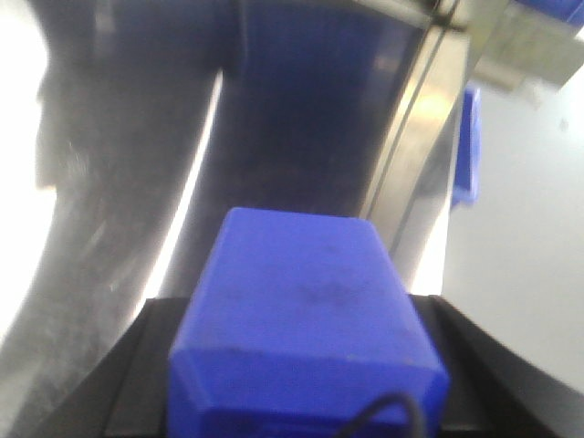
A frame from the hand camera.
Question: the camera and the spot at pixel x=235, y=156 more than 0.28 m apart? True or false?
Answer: true

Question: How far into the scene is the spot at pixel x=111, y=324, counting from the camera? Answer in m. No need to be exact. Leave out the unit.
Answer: 0.25

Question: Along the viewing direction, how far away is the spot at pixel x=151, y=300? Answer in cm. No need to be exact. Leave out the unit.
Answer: 10

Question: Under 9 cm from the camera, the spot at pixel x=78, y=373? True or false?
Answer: false

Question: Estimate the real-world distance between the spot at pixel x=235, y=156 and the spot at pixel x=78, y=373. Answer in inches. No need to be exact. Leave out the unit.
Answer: 8

